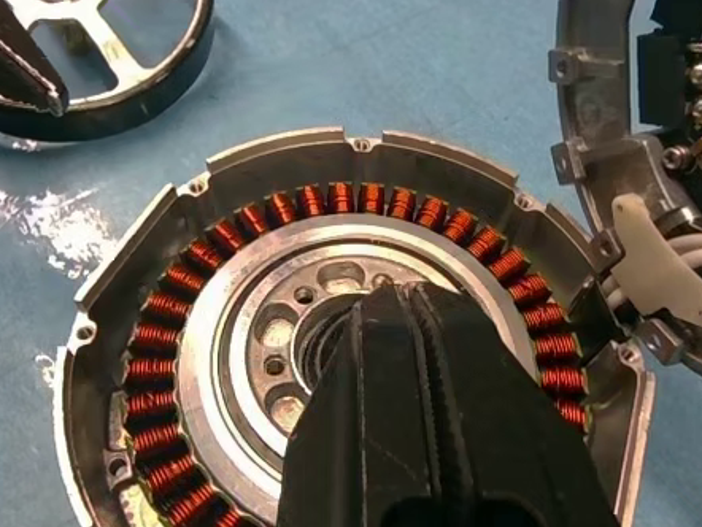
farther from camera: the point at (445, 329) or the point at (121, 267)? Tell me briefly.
The farther one is the point at (121, 267).
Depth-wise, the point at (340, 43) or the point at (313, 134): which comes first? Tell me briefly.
The point at (313, 134) is closer to the camera.
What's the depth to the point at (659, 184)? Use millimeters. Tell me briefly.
It's roughly 100 millimetres from the lens.
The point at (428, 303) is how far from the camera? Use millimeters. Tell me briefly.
Estimated at 92 millimetres.
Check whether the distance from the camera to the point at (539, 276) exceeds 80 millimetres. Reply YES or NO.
YES
